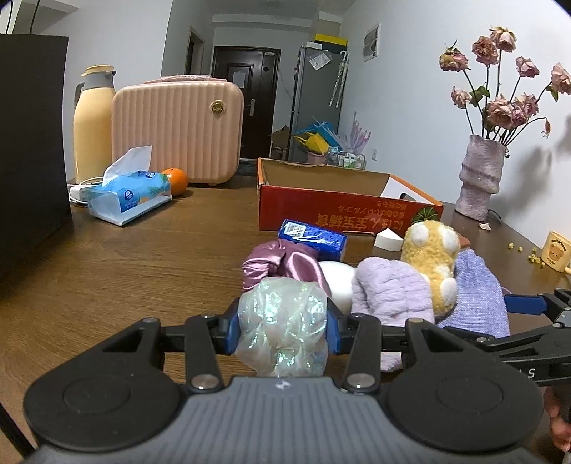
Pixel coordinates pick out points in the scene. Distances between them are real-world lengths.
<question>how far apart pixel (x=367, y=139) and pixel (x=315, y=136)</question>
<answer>Measured in 3D, the distance from pixel (x=367, y=139) to pixel (x=315, y=136) is 71 cm.</answer>
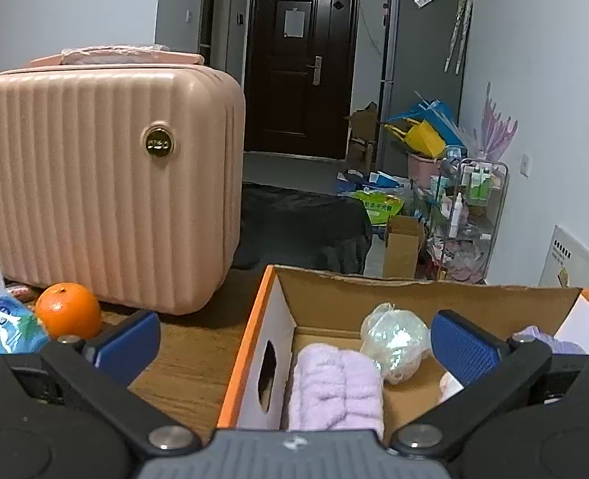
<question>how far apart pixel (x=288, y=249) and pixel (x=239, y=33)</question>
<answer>Measured in 3D, the distance from pixel (x=288, y=249) to pixel (x=239, y=33) is 363 cm.</answer>
